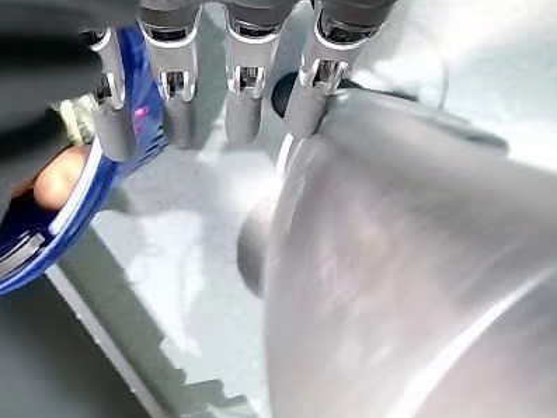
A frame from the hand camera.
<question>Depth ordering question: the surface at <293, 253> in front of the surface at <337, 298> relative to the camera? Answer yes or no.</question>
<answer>no</answer>
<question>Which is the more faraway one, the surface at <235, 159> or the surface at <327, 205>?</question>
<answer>the surface at <235, 159></answer>
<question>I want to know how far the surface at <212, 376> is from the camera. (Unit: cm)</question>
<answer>75.8 centimeters</answer>
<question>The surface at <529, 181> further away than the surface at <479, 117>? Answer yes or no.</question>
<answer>no</answer>
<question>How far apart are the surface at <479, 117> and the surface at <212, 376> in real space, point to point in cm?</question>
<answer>56.1 centimeters</answer>
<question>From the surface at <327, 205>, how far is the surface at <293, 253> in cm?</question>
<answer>1.6 centimeters</answer>
